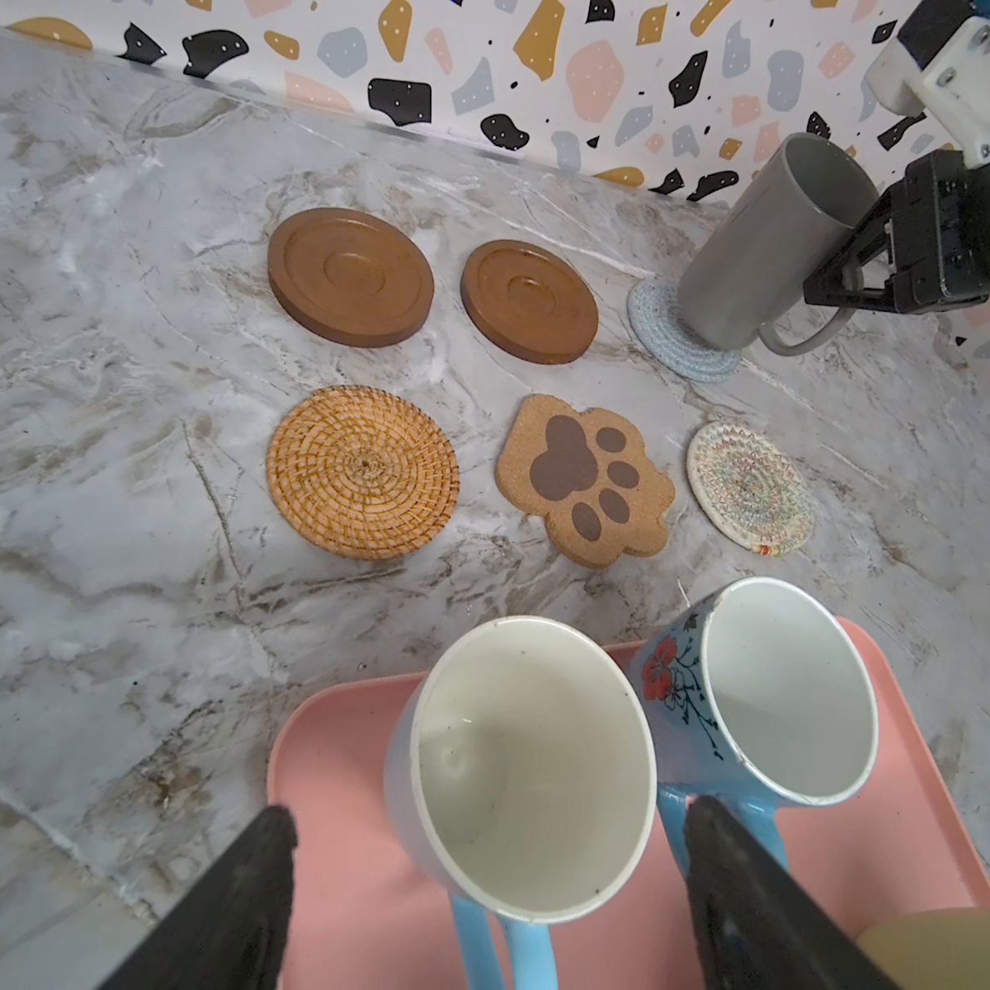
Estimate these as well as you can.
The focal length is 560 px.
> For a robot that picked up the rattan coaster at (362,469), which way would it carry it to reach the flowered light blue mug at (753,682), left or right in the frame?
right
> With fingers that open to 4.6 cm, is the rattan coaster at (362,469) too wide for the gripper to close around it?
yes
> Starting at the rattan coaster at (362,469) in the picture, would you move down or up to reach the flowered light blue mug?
down
